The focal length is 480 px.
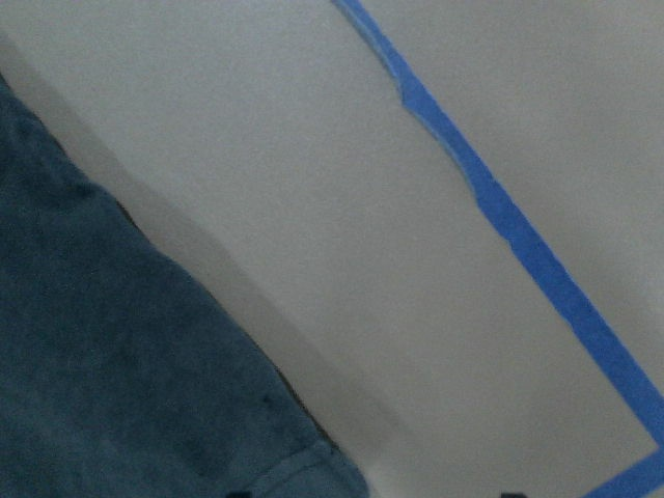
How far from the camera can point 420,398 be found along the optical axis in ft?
0.527

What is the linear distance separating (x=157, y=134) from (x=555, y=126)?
0.449 feet

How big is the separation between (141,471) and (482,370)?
12.0cm

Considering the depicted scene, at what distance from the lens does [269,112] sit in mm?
168

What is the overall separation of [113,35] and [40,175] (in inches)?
2.27

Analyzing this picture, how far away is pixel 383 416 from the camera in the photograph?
16.2 cm

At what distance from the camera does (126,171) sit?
17.5 cm

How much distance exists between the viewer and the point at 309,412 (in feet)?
0.545

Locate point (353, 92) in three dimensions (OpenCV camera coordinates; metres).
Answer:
(0.007, -0.053, 0.164)

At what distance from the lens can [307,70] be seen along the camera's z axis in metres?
0.166

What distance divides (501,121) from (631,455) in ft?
0.375

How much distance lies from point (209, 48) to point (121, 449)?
0.471 ft

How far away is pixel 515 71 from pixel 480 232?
2.12 inches

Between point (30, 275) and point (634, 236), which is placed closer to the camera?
point (634, 236)

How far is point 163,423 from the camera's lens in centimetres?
16.3

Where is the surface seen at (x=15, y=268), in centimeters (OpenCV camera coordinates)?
(-11.6, 0.8, 17.4)

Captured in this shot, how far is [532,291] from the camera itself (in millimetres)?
156

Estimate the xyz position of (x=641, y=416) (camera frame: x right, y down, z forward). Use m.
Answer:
(0.097, 0.054, 0.151)

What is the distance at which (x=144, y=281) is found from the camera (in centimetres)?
16.7

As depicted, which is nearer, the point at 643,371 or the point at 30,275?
the point at 643,371
